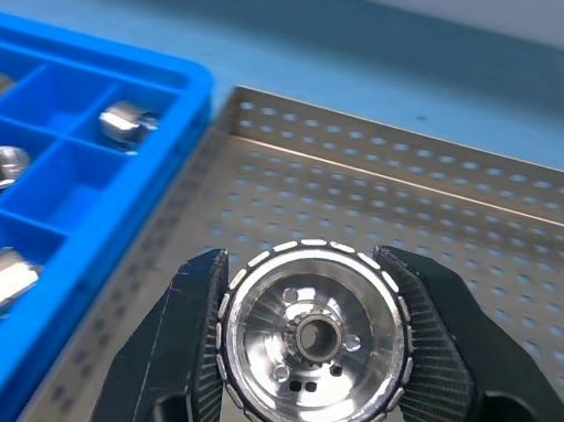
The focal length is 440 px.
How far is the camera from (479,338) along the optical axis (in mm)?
67

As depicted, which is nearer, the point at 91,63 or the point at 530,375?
the point at 530,375

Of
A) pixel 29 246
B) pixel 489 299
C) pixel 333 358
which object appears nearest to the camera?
pixel 333 358

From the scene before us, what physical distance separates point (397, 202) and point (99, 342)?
200 millimetres

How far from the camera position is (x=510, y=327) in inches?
9.79

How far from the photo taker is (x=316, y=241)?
86 mm

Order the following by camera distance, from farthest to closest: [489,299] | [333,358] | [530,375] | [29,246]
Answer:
[489,299]
[29,246]
[333,358]
[530,375]

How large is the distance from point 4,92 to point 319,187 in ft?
0.691

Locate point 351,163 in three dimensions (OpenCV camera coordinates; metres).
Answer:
(0.048, -0.033, 0.307)

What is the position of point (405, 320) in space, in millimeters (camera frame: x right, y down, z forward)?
(22, 20, 81)

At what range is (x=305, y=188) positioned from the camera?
0.289m

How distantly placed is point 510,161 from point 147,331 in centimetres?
27.4

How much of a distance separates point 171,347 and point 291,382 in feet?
0.094

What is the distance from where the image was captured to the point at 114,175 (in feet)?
0.813

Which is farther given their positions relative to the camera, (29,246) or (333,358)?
(29,246)

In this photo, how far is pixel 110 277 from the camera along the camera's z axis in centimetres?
20.0

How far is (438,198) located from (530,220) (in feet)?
0.202

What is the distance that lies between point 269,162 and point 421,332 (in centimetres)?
23.1

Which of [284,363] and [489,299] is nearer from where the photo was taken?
[284,363]

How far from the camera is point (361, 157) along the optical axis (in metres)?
0.302

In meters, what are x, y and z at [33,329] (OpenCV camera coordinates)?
(-0.091, 0.044, 0.153)

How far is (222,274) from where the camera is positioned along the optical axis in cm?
9.0

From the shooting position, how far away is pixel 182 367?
6.2cm
